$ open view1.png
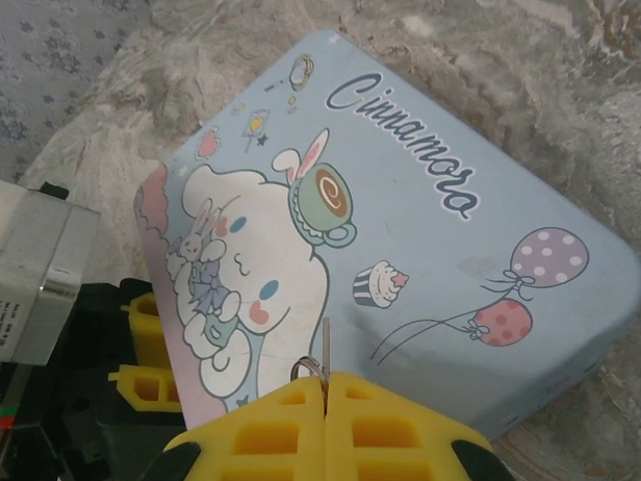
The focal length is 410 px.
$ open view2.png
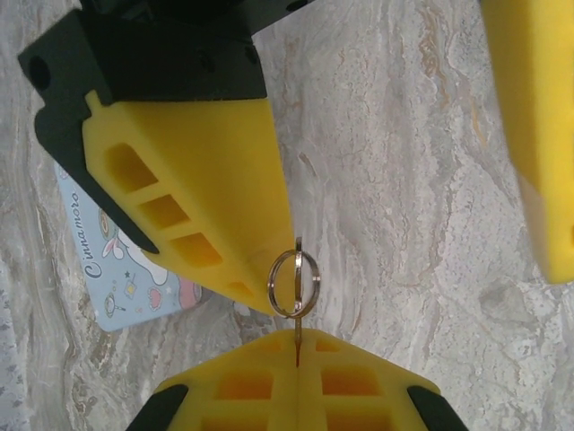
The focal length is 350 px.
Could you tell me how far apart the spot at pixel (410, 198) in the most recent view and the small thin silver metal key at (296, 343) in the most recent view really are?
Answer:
213 millimetres
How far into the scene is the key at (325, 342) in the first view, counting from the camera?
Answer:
112 millimetres
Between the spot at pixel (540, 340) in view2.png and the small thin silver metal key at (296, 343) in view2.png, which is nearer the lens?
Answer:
the small thin silver metal key at (296, 343) in view2.png
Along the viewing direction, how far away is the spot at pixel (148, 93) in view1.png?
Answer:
433 millimetres
